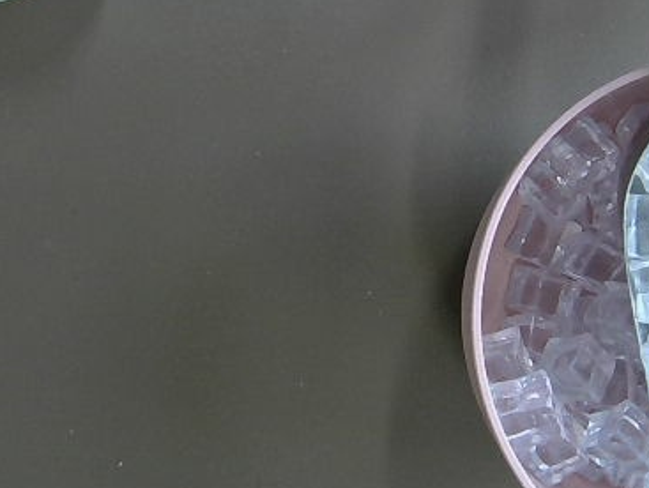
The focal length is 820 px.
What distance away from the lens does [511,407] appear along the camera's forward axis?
0.322 m

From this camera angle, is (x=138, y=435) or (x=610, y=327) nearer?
(x=610, y=327)

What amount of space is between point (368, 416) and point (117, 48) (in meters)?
0.206

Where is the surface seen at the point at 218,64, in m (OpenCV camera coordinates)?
(-0.050, -0.084, 0.380)

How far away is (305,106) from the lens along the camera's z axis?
15.14 inches

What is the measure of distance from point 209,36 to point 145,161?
0.218 ft

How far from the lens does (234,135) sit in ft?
1.246

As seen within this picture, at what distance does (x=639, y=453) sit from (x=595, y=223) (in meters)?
0.094

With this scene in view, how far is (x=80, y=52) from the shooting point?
0.372 metres

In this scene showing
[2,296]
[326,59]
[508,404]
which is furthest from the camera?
[326,59]

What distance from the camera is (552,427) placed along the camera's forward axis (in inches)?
13.09

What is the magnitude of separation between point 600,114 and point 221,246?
17.3cm

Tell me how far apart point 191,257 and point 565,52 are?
0.682ft

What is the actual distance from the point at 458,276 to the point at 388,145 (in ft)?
0.232

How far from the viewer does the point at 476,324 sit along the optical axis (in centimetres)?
28.8

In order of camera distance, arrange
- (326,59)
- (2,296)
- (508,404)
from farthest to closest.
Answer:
(326,59) → (2,296) → (508,404)

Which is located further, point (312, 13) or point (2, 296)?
point (312, 13)

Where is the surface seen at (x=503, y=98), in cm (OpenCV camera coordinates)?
(8.7, -7.1, 39.7)

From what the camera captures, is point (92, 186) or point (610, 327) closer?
point (610, 327)

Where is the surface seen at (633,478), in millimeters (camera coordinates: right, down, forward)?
(124, 94, 335)

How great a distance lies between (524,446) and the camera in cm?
32.7

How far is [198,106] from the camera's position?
37.8 centimetres

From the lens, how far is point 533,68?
400 millimetres
